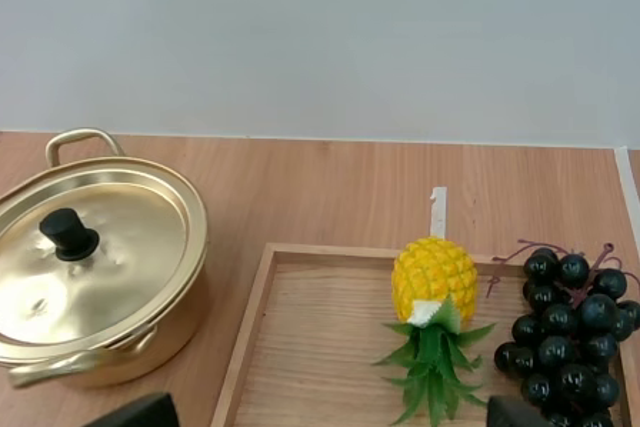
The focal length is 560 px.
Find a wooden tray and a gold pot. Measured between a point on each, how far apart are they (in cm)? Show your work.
Wooden tray: pixel (307, 400), depth ≈ 36.2 cm
Gold pot: pixel (72, 282), depth ≈ 34.3 cm
Difference in the image plane ≈ 16.4 cm
Depth difference = 36.2 - 34.3 = 1.9 cm
Distance = sqrt(difference in the image plane^2 + depth difference^2) = sqrt(16.4^2 + 1.9^2) = 16.5 cm
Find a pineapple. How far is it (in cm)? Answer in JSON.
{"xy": [435, 279], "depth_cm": 34.6}
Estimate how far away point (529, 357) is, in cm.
33.2
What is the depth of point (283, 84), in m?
0.485
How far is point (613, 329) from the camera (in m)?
0.338
